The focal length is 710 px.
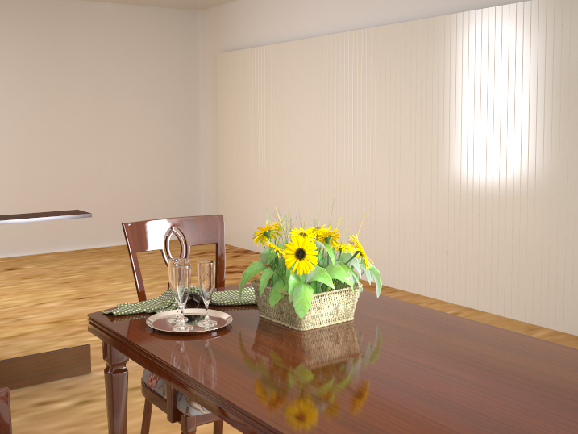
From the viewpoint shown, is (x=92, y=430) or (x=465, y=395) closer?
(x=465, y=395)

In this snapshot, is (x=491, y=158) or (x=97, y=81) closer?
(x=491, y=158)

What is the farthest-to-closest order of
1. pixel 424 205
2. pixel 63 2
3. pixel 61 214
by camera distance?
pixel 63 2, pixel 424 205, pixel 61 214

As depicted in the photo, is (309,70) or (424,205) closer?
(424,205)

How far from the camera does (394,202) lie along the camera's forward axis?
5.33 m

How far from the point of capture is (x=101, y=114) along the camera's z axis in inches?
276

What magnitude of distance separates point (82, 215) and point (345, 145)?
2.82 metres

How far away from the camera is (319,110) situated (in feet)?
19.5

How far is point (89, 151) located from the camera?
22.9 feet

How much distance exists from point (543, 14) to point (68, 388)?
3334 millimetres

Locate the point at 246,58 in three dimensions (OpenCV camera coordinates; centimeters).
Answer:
(-41, -152, 676)

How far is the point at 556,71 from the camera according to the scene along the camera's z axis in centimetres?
419

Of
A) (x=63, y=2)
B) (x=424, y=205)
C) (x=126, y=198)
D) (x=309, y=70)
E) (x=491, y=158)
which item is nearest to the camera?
(x=491, y=158)

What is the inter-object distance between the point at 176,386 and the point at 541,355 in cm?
73

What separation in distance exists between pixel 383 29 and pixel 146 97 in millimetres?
2968

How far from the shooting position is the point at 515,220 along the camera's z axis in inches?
177

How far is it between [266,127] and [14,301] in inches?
109

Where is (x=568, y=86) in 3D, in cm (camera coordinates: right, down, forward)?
(159, -75, 414)

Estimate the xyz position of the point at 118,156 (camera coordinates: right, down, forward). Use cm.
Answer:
(-174, -61, 717)

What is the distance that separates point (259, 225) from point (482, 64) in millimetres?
2887

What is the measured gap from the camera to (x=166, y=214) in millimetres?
7563

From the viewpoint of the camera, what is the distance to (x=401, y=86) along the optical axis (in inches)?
203

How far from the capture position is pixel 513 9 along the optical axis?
14.3ft
